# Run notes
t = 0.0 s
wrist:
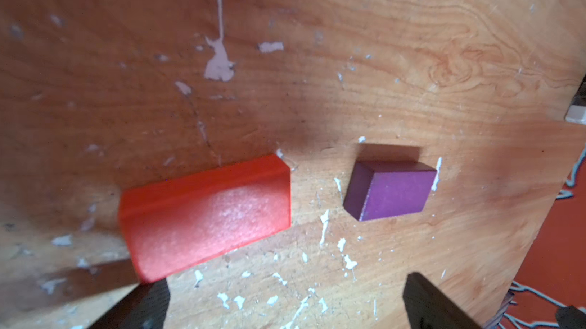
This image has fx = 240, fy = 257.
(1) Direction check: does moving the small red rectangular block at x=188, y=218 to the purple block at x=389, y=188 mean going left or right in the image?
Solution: right
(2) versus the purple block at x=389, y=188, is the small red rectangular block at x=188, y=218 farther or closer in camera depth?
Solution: closer
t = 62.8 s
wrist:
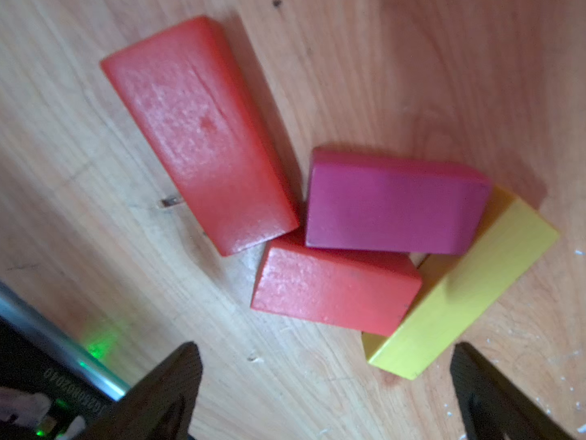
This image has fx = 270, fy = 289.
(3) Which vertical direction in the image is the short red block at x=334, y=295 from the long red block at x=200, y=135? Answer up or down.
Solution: down
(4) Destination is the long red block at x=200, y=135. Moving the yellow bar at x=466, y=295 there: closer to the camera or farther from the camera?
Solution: closer
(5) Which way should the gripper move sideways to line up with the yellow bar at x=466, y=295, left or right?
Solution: right
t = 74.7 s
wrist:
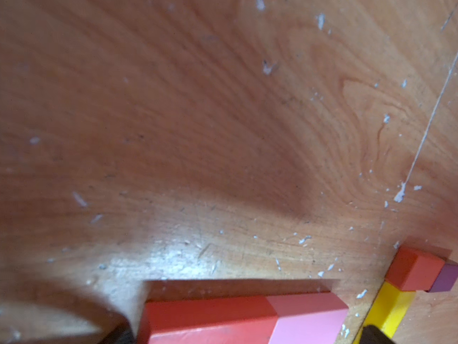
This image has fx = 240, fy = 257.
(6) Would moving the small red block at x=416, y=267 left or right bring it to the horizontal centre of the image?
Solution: left
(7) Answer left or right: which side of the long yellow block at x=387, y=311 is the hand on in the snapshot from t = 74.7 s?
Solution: left
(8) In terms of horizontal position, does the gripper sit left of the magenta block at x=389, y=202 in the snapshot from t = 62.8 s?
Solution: yep
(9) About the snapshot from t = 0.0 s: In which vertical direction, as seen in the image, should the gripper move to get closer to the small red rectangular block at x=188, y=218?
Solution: up
